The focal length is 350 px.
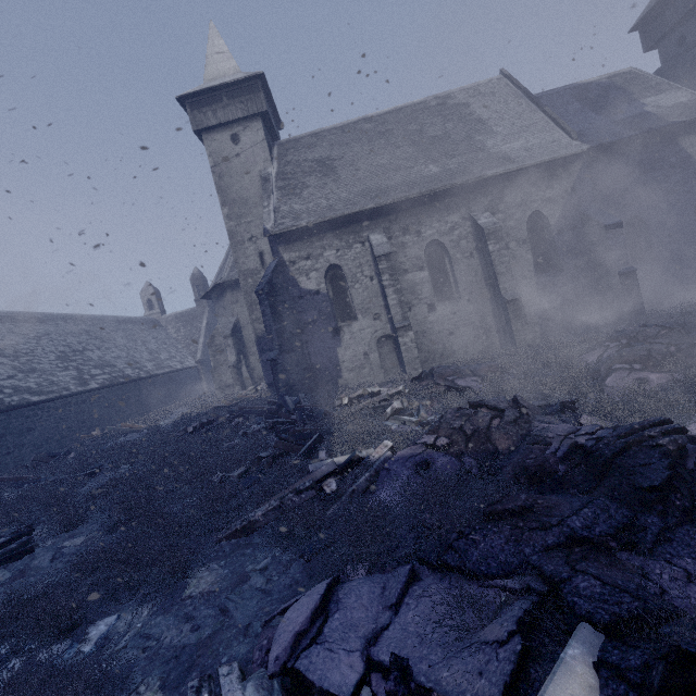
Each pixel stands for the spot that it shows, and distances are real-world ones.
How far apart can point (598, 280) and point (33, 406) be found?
25.3 m

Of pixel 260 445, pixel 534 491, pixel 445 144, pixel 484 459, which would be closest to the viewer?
pixel 534 491

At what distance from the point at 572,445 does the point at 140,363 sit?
27694 mm

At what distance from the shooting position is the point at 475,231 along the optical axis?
46.7 ft

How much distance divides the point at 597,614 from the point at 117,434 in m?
20.5

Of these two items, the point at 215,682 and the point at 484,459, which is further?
the point at 484,459

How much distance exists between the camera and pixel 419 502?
13.5 feet

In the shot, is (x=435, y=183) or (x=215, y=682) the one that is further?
(x=435, y=183)

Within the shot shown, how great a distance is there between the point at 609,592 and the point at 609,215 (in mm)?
15605

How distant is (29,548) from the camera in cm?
607

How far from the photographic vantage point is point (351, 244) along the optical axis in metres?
14.7

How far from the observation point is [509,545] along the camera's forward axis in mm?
2898

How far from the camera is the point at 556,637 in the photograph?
2.08m

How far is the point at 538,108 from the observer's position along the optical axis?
15914 millimetres

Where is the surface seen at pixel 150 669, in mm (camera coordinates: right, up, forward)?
(-1692, -2754, 2982)

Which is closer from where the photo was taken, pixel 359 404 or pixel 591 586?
pixel 591 586

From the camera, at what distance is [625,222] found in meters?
14.8

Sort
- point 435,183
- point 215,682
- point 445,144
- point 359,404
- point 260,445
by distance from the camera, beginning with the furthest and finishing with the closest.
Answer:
point 445,144 → point 435,183 → point 359,404 → point 260,445 → point 215,682

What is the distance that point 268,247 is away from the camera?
1731 centimetres

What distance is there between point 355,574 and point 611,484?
2.57 metres

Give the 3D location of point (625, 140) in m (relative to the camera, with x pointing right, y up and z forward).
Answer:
(11.48, 8.56, 14.38)

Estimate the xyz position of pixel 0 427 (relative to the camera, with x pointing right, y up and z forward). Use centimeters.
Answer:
(-1428, -329, 1430)

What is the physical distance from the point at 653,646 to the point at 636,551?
97cm
